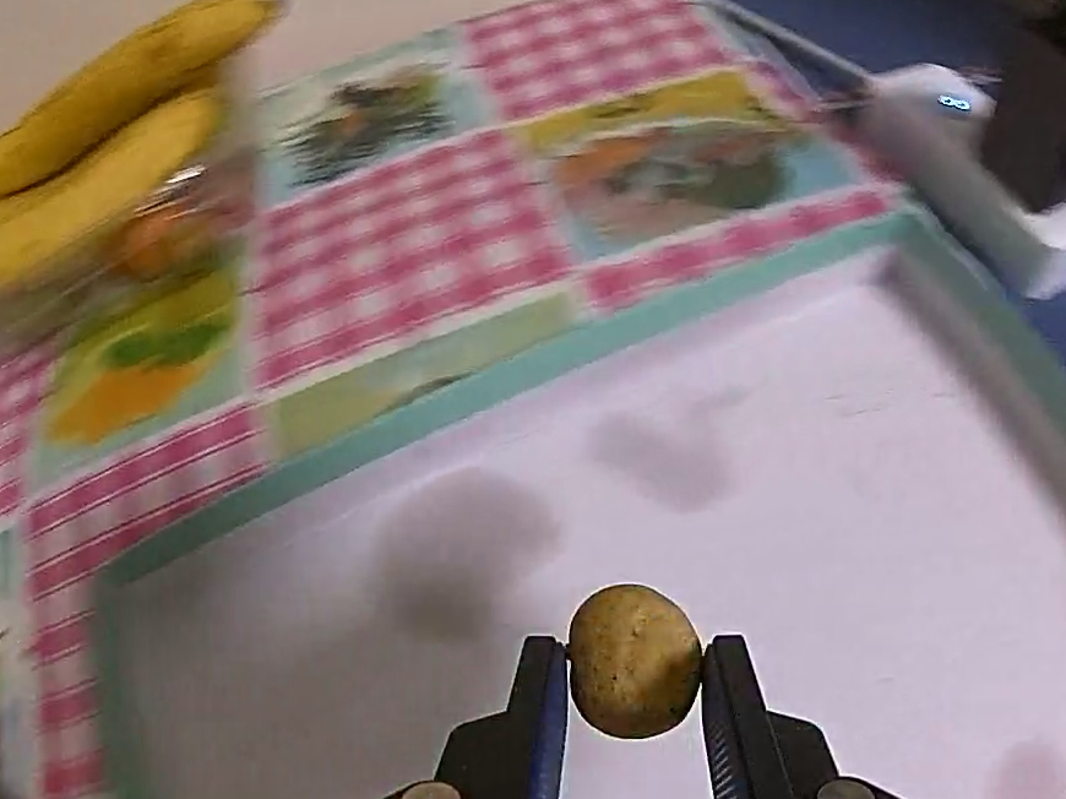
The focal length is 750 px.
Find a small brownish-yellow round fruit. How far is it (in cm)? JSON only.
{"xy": [632, 679], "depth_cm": 11.1}
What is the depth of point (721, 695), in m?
0.099
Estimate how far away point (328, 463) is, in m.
0.211
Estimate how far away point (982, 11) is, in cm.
37.6
